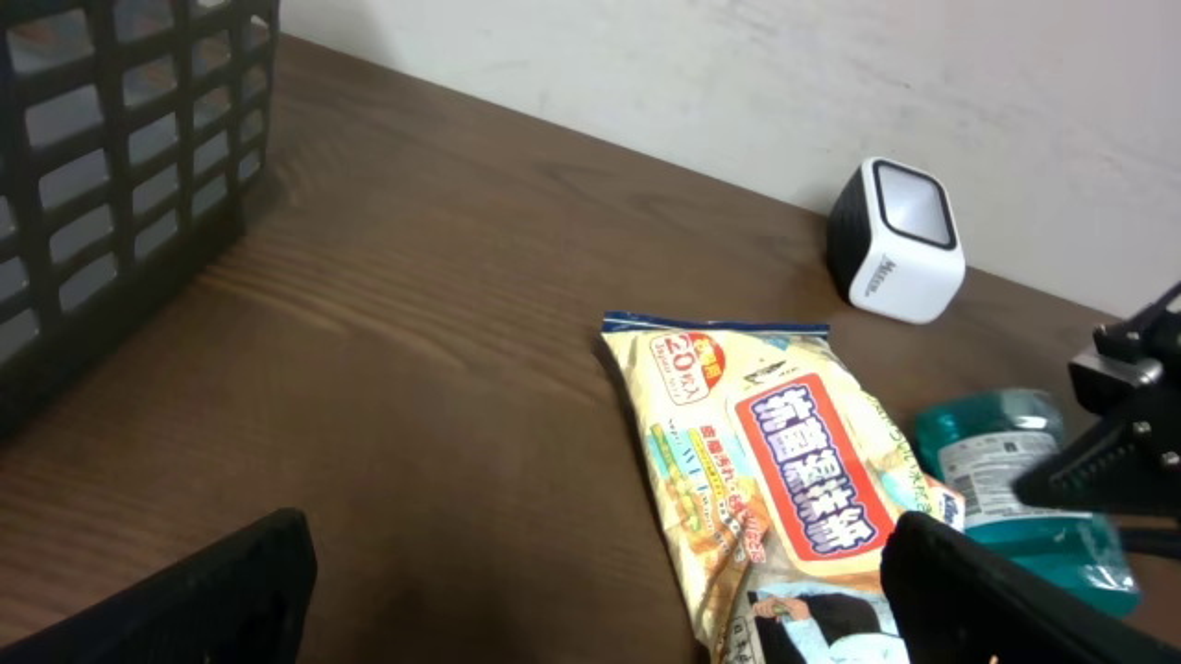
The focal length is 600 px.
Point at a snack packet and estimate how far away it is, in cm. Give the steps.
Location: (785, 476)
Opposite edges: (659, 517), (904, 442)
Size in the image = √((904 - 659)² + (517 - 442)²) = 256 px
Real size ≈ 11.1 cm
Depth = focal length × real size / size in the image = 600 × 11.1 / 256 = 26.0 cm
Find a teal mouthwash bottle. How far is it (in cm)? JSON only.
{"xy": [990, 432], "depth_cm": 32.5}
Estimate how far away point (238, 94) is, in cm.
26.3
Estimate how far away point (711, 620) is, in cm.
23.9
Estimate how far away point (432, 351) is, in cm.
31.6
